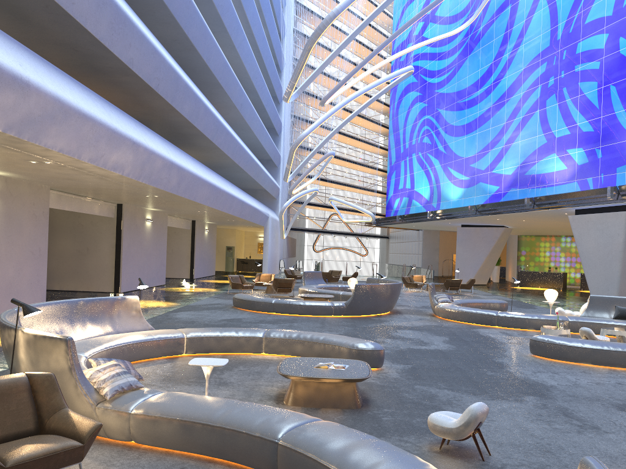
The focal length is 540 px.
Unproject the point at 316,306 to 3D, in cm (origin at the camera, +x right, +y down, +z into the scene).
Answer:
(10, 154, 1543)

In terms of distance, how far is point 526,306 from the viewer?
21262 mm

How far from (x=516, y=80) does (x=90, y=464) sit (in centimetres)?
2973

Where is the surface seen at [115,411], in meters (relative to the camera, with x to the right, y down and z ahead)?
(-1.81, 1.46, 4.99)

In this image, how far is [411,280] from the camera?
28.1m

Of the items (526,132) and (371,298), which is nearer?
(371,298)

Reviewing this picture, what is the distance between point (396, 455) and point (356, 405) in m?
2.66

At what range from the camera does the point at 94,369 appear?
17.2ft

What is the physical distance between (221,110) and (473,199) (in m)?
15.7

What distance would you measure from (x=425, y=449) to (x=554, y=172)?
23.9 m

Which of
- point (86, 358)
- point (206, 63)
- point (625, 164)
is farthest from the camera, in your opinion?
point (625, 164)

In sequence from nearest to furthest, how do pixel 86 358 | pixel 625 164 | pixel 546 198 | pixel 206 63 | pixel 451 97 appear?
pixel 86 358
pixel 206 63
pixel 625 164
pixel 546 198
pixel 451 97

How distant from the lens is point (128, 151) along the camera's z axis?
12.1 m

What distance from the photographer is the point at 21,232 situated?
46.2 ft

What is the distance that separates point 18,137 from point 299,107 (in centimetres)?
4357

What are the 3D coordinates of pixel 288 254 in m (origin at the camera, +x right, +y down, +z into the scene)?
(-2.38, 0.13, 52.04)

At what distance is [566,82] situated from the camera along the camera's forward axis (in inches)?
996

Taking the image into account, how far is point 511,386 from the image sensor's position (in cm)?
793

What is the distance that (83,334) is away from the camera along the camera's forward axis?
327 inches

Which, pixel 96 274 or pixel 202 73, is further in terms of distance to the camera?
pixel 202 73

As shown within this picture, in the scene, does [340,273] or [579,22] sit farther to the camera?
[340,273]

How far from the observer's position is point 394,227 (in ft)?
157

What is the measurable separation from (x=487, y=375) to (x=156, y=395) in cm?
545
